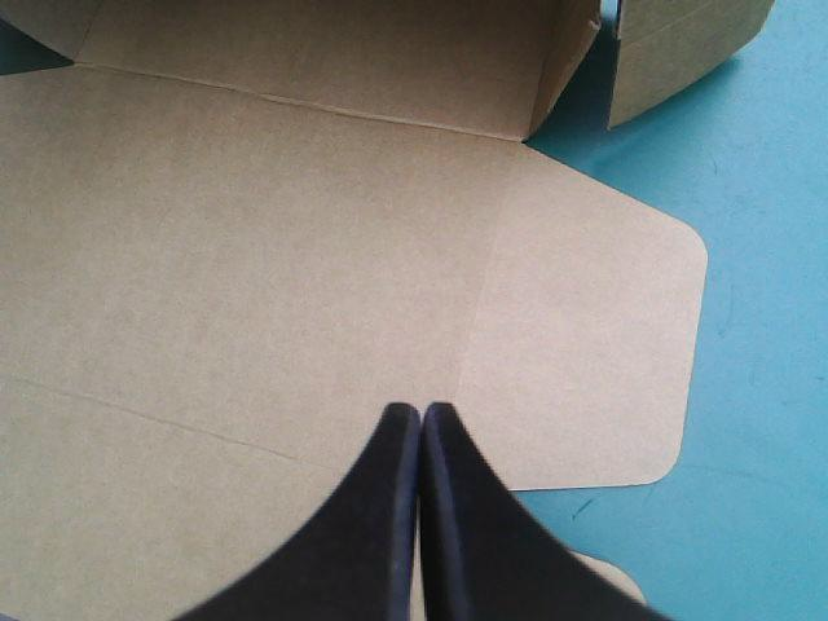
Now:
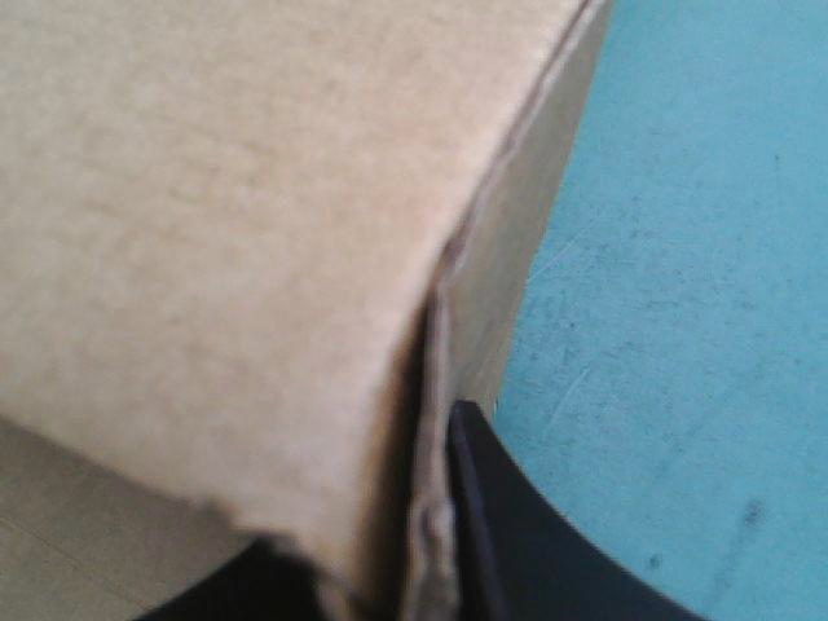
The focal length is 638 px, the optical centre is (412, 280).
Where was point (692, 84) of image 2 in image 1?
out of view
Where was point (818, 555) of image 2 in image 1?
out of view
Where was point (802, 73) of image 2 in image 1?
out of view
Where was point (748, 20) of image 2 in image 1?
out of view
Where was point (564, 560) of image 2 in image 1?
on the gripper
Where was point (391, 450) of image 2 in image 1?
on the gripper
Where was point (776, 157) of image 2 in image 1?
out of view
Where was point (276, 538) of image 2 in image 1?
on the gripper
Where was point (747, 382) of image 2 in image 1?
out of view
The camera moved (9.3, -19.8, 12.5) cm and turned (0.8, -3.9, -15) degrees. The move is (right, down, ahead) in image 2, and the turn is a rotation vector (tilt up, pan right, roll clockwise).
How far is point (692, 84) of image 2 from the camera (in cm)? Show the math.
In image 1: out of view, so can't triangulate
Estimated depth: about 28.8 cm
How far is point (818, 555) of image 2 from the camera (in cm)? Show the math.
In image 1: out of view, so can't triangulate
Estimated depth: about 21.7 cm
